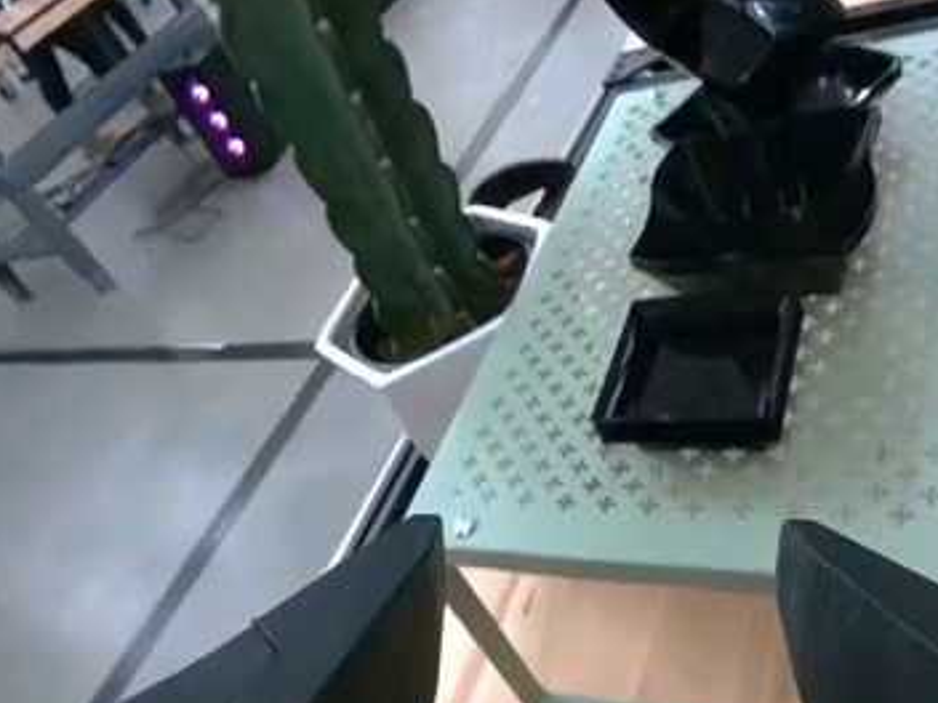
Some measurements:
the square black plate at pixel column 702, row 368 lateral position vs fingertips	44 millimetres to the right
the square black plate approach depth from fingertips	197 millimetres
